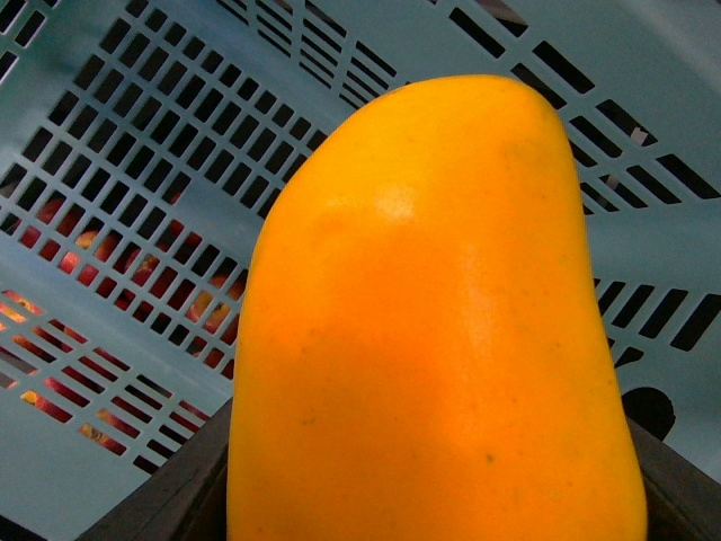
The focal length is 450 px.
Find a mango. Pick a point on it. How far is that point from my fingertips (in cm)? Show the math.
Where the fingertips would meet: at (396, 376), depth ≈ 10.0 cm
Mango: at (426, 388), depth ≈ 5.8 cm
Ahead = object depth − fingertip depth = 5.8 − 10.0 = -4.2 cm
Right of the fingertips ≈ 0.1 cm
Down from the fingertips ≈ -0.8 cm
Straight-line distance = √(ahead² + right² + down²) = √((-4.2)² + 0.1² + (-0.8)²) = 4.3 cm
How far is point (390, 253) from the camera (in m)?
0.06
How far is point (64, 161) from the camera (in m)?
0.28
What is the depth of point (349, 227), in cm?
6.2
